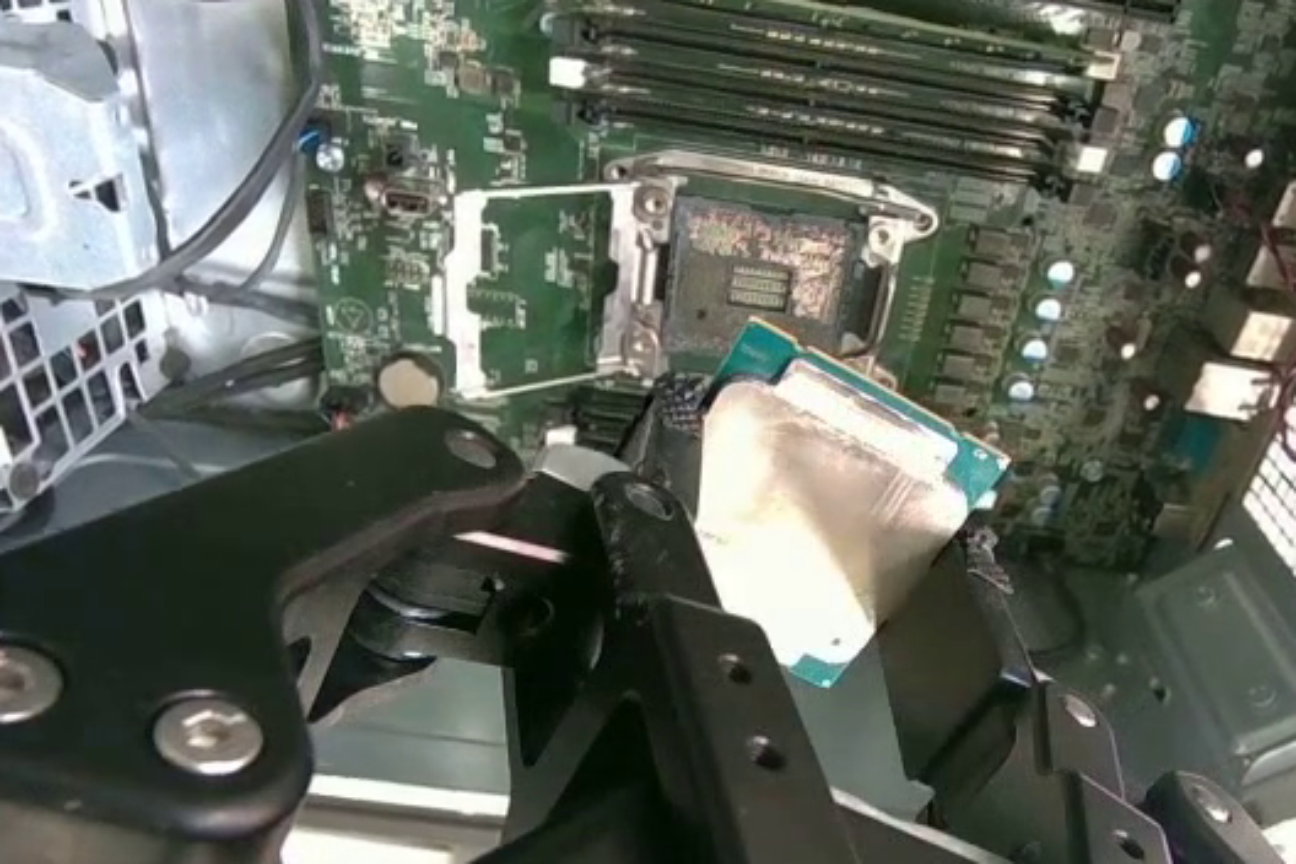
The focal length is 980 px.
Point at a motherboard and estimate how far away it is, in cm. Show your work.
Position in the image: (987, 190)
Edge pixels: (320, 274), (1255, 274)
Apparent size = 1255 - 320 = 935 px
True size: about 29.3 cm
Depth = focal length * true size / apparent size = 980 * 29.3 / 935 = 30.7 cm
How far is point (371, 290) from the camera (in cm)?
31.7
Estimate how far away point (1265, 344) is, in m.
0.291
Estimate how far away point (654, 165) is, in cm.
29.1
